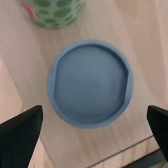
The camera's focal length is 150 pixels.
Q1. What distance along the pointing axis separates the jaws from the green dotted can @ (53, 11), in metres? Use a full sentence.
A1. For the fingertips to be even with the green dotted can @ (53, 11), the arm must advance 0.019 metres.

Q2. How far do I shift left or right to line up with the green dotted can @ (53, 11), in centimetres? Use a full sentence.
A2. Seen from the wrist camera, the green dotted can @ (53, 11) is offset from the fingertips by 3.1 centimetres left.

